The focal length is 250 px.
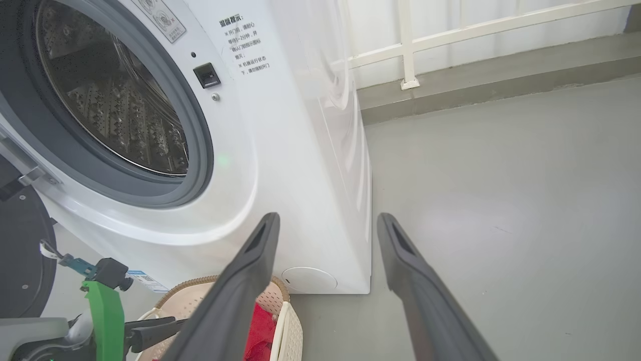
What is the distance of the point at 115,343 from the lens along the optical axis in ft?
0.77

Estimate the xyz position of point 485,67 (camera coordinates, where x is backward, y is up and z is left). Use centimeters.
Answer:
(-96.2, 44.0, -66.3)

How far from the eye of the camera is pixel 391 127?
0.95 metres

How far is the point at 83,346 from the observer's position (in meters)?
0.23

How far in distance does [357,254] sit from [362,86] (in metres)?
0.88

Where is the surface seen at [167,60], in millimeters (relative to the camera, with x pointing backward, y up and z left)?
(-248, 120, 154)

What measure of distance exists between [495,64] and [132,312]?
1481 mm

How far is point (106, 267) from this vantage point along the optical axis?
270 millimetres

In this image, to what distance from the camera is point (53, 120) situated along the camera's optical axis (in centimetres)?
37.7

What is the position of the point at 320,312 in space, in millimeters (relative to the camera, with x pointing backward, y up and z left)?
(-480, -263, -4)

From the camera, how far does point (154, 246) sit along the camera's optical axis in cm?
46.8

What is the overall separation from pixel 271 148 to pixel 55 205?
465 mm

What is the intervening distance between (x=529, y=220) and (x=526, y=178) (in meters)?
0.14

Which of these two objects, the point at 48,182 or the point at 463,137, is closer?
the point at 48,182

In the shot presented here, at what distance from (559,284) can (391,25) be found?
36.55 inches

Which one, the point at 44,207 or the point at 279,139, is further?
the point at 44,207

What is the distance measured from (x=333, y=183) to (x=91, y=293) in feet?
0.93

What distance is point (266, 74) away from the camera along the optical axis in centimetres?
22.3

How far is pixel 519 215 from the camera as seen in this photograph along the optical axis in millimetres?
506

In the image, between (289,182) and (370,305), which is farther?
(370,305)

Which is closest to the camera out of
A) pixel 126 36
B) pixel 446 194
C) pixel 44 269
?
pixel 126 36

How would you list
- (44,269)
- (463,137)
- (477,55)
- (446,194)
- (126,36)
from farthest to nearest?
(477,55) > (463,137) > (446,194) > (44,269) > (126,36)

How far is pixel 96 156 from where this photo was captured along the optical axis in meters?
0.43
